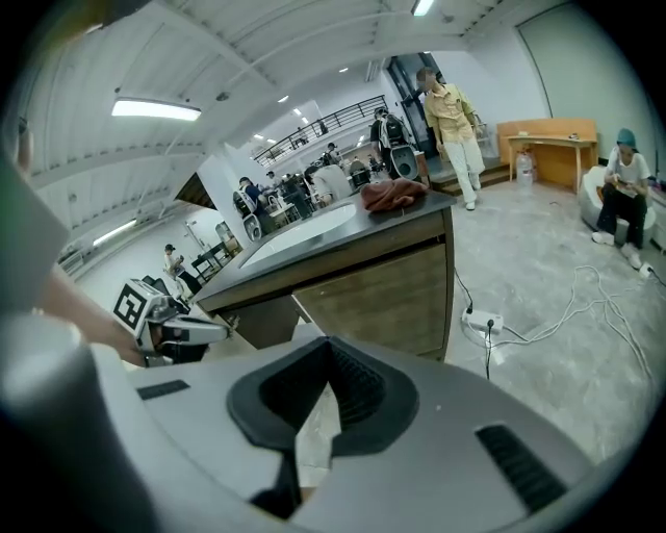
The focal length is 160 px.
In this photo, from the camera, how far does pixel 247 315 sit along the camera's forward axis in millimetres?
628

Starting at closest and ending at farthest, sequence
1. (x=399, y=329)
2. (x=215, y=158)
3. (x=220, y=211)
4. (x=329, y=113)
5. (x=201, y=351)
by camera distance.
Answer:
(x=201, y=351) < (x=399, y=329) < (x=215, y=158) < (x=220, y=211) < (x=329, y=113)

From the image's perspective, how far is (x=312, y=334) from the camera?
2.725 ft

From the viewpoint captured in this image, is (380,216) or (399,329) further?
(399,329)

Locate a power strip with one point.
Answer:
[483,323]

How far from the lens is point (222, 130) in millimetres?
2190

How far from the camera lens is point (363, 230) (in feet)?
0.937

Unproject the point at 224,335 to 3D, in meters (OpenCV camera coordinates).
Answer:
(-0.172, 0.121, 0.211)

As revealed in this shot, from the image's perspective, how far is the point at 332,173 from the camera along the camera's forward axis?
170.0 centimetres

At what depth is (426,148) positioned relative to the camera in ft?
13.577

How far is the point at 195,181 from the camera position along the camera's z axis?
316.1 cm

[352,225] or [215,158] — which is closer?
[352,225]

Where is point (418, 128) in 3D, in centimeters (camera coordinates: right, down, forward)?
(294.7, -444.9, 395.2)

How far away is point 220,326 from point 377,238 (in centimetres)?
31.9

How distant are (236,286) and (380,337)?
0.455m

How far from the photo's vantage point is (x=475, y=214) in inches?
54.89

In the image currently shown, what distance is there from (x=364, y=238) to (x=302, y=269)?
0.490 feet

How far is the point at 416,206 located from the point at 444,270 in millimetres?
165

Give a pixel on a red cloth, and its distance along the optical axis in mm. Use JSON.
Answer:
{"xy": [393, 194], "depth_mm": 290}
